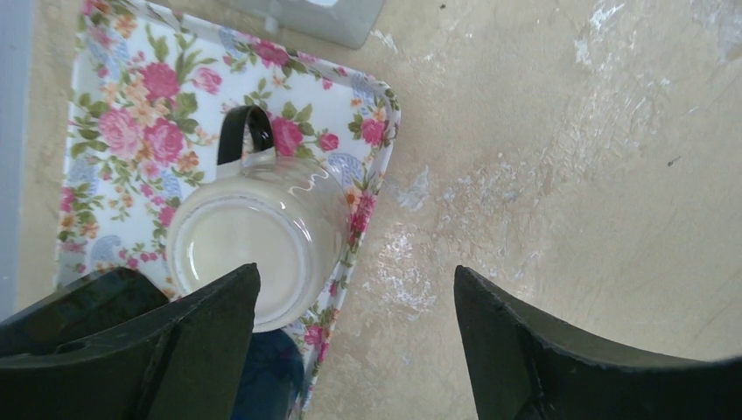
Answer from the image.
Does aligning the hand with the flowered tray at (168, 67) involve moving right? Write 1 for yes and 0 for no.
0
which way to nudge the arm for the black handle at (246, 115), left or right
left
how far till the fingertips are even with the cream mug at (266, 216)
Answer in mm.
~36 mm
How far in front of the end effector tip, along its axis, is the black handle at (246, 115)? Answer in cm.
~9.5 cm
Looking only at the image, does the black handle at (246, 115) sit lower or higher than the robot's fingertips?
higher
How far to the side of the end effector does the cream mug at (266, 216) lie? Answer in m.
left: 0.044 m
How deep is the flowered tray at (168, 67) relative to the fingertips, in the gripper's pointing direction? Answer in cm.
~16.1 cm
